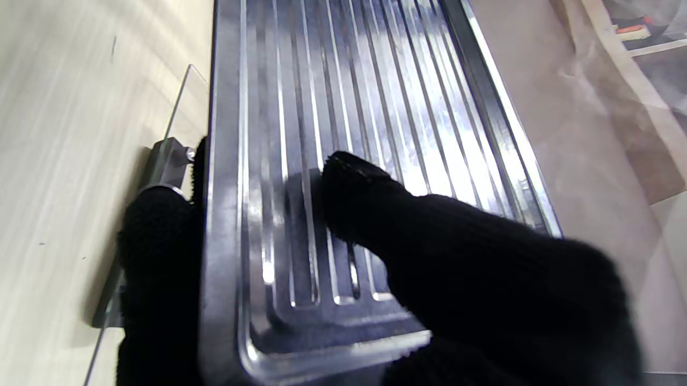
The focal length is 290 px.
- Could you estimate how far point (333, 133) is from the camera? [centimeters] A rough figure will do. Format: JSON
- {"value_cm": 13}
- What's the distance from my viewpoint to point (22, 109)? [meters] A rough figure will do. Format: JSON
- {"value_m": 0.14}
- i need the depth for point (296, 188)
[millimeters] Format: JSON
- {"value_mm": 113}
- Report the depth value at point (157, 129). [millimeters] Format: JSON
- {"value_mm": 215}
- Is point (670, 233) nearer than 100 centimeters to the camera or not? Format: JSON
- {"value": true}
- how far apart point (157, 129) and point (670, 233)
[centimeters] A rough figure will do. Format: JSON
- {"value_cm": 81}
